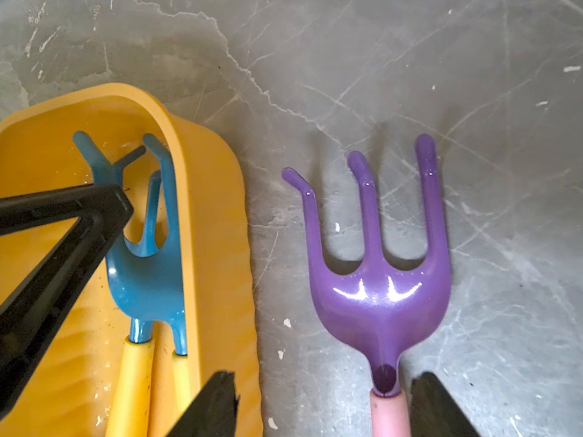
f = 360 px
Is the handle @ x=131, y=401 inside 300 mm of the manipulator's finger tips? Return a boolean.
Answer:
True
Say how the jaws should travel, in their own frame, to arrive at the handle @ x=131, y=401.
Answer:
116 mm to the left, 126 mm down, 82 mm forward
